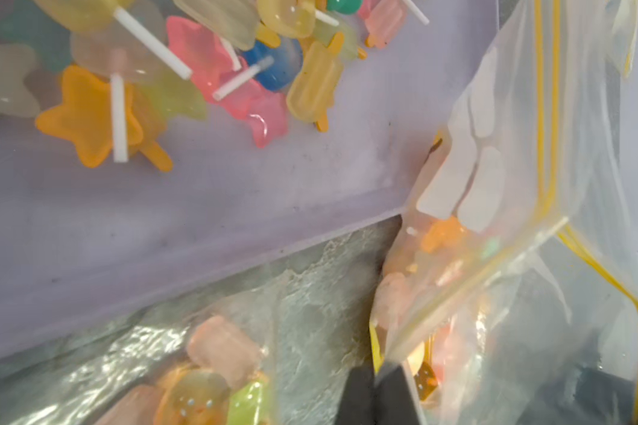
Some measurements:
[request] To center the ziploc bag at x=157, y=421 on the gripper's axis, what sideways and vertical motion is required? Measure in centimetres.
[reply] left by 6 cm, down by 3 cm
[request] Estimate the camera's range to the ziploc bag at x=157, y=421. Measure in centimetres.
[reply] 12 cm
